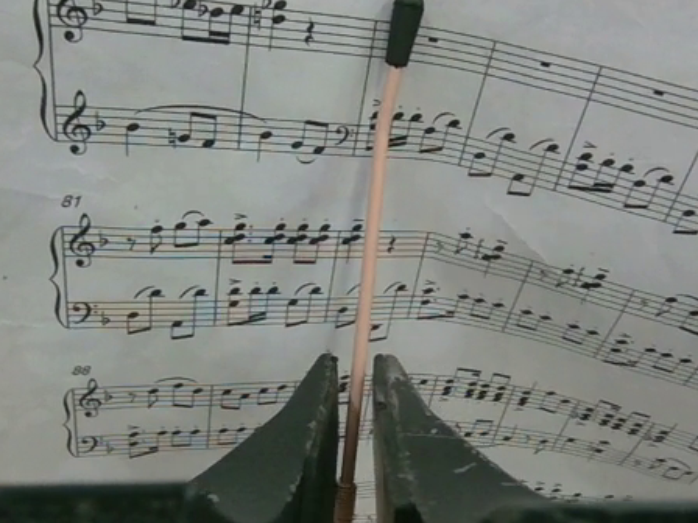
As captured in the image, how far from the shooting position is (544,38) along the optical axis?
0.119 m

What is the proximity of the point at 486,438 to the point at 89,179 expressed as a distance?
125 millimetres

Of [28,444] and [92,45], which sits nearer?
[92,45]

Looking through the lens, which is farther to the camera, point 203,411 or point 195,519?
point 203,411

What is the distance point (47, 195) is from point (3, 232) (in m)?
0.012

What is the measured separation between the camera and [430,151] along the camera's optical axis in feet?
0.439

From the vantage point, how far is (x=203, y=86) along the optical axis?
127mm

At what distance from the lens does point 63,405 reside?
156 mm

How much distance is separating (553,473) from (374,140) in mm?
121

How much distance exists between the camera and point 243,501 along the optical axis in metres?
0.071

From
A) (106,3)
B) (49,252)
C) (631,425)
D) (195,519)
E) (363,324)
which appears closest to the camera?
(195,519)

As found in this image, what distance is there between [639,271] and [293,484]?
0.323 feet

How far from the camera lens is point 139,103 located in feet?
0.413

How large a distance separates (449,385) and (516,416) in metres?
0.022

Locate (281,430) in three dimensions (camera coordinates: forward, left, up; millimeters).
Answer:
(100, 10, -25)

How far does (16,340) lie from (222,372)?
0.149 feet

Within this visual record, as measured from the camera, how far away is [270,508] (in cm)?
6.8

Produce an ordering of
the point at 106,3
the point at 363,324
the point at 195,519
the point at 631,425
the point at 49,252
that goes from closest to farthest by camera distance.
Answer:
1. the point at 195,519
2. the point at 106,3
3. the point at 49,252
4. the point at 363,324
5. the point at 631,425

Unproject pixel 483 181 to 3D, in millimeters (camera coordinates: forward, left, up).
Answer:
(137, -27, 16)

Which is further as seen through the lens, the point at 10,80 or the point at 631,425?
the point at 631,425

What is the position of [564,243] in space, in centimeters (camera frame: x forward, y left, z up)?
(14.3, -4.6, 0.4)

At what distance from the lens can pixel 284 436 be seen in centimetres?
9.6

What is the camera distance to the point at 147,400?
0.161 metres
